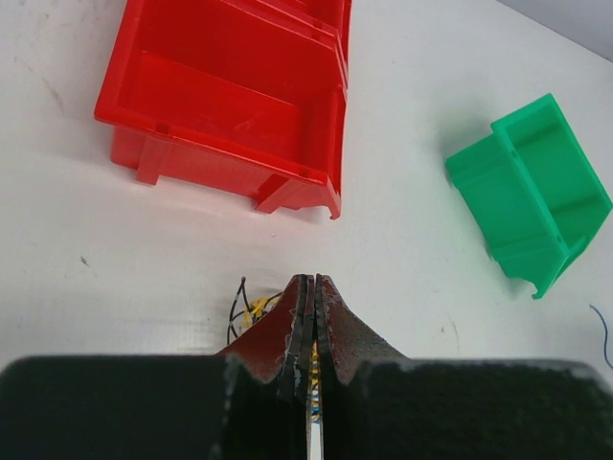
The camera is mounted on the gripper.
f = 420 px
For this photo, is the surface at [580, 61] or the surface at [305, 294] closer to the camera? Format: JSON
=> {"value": "surface at [305, 294]"}
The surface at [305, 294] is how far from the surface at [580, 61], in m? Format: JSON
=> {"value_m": 0.752}
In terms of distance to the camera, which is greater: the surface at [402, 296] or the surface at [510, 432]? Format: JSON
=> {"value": "surface at [402, 296]"}
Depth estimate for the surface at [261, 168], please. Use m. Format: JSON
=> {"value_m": 0.262}
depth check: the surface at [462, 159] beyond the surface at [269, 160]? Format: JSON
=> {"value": true}
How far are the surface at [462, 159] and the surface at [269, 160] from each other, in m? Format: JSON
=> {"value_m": 0.247}
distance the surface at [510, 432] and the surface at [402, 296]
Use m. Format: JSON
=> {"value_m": 0.356}
